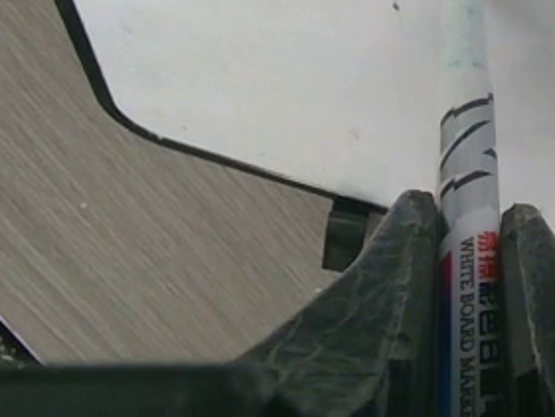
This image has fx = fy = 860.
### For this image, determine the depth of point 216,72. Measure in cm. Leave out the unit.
25.6

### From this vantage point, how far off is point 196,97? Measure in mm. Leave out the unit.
278

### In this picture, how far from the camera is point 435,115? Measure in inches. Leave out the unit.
8.7

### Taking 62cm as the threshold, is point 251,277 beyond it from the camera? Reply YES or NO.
NO

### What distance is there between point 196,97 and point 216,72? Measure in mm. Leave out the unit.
23

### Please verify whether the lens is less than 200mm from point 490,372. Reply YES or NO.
YES

